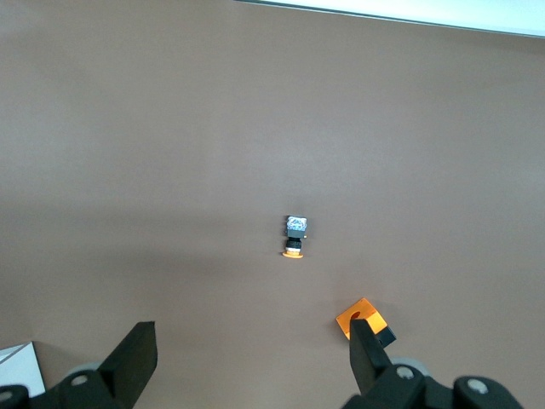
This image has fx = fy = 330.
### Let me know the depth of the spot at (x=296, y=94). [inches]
24.5 inches

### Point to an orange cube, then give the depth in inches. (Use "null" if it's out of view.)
(x=365, y=308), 24.4 inches

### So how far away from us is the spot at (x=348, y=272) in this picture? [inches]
25.8 inches

